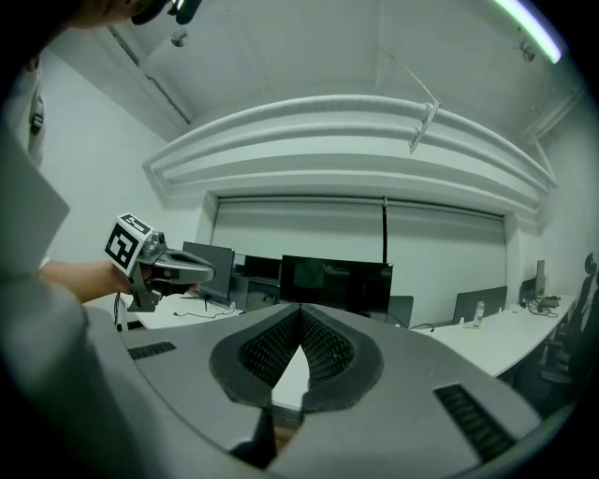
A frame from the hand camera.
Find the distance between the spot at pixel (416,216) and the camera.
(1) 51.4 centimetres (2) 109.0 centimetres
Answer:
2
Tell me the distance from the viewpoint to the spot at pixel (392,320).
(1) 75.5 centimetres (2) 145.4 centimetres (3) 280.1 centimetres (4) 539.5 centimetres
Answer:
1
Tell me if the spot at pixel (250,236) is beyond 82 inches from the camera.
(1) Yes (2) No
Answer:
2
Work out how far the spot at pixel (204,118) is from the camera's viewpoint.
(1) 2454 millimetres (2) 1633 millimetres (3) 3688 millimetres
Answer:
2
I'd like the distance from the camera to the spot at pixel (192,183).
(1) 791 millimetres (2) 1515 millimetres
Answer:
2
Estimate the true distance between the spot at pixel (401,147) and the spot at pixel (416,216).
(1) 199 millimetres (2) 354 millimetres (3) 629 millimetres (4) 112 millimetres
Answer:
3
